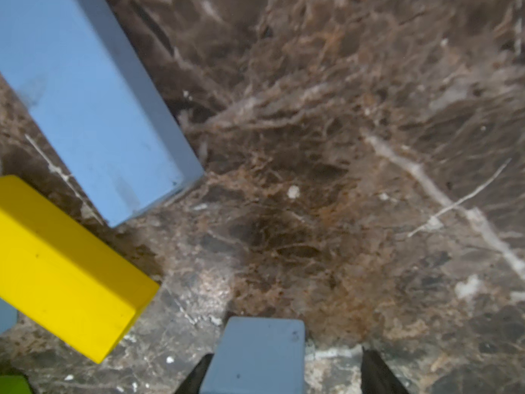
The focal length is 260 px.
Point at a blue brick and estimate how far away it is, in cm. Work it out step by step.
Position in the image: (53, 41)
Opposite edges: (33, 118), (132, 48)
Apparent size = √((132 − 33)² + (118 − 48)²) = 121 px
Real size ≈ 3.1 cm
Distance from the camera = focal length × real size ÷ apparent size = 260 × 3.1 ÷ 121 = 6.7 cm
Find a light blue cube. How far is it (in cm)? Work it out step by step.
Position in the image: (252, 388)
Opposite edges: (202, 383), (304, 383)
Apparent size = 304 − 202 = 102 px
Real size ≈ 3.0 cm
Distance from the camera = focal length × real size ÷ apparent size = 260 × 3.0 ÷ 102 = 7.6 cm
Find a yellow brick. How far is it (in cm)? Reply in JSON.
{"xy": [13, 242], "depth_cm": 7.9}
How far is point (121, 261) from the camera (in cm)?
9.1
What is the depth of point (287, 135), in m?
0.08
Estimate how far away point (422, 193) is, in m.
0.08
